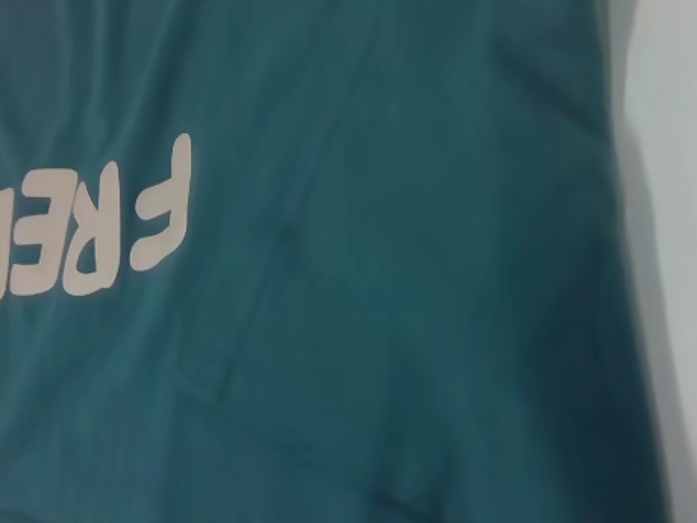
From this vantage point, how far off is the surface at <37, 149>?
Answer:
Roughly 405 mm
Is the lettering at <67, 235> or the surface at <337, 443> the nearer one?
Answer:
The surface at <337, 443>
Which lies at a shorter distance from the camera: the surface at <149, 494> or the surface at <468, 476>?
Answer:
The surface at <468, 476>
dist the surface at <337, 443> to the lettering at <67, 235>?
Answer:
Roughly 168 mm
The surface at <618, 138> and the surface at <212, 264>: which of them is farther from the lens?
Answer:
The surface at <212, 264>
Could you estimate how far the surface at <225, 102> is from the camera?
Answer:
Roughly 332 mm
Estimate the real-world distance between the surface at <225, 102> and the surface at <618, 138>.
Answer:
Roughly 148 mm
